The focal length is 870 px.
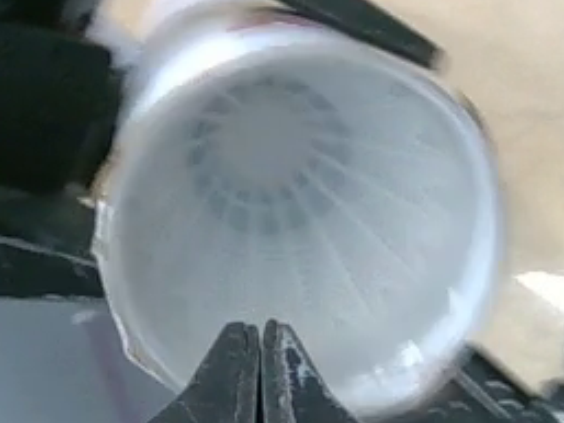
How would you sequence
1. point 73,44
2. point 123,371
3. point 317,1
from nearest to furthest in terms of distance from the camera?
point 317,1 → point 73,44 → point 123,371

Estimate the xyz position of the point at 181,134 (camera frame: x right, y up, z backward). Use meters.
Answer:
(-0.018, 0.013, -0.151)

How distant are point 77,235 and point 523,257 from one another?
0.236m

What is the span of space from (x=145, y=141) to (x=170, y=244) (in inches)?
1.17

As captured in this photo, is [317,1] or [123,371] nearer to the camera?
[317,1]

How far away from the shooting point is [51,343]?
0.602 meters

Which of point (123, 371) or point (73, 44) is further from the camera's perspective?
point (123, 371)

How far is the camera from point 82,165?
9.09 inches

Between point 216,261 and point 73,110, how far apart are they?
0.076 m

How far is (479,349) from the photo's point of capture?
1.259 ft

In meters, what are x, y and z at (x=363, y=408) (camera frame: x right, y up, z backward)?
(0.015, -0.036, -0.155)

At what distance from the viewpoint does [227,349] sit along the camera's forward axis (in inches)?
5.00

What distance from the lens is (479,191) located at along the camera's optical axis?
0.491 ft

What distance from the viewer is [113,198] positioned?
0.426 feet

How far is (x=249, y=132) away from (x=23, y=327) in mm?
505

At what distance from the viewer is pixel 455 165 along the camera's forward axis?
0.151 meters

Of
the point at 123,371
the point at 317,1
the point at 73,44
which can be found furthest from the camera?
the point at 123,371

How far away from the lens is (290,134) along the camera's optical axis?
0.173 metres

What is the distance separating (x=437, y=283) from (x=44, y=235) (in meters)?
0.086

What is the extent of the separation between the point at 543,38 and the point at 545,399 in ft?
0.524

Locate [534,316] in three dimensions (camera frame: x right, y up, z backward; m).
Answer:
(0.108, -0.045, -0.369)

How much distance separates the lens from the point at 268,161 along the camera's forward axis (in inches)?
6.88
